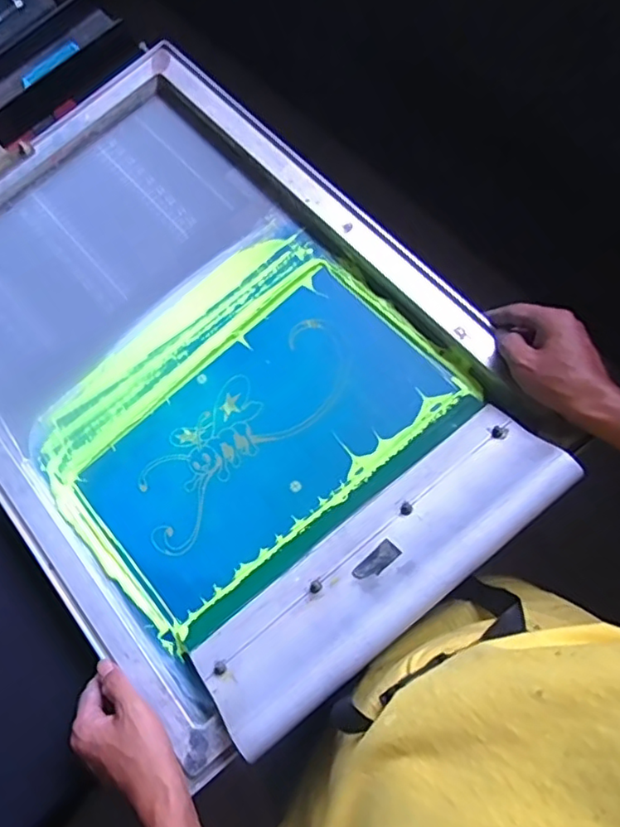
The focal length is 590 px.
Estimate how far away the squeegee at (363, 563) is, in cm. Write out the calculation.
Endpoints: (222, 721), (546, 442)
Actual size ≈ 35.7 cm
Apparent size = √((546 - 222)² + (721 - 442)²) = 428 px
Distance from the camera = focal length · actual size / apparent size = 590 · 35.7 / 428 = 49.2 cm
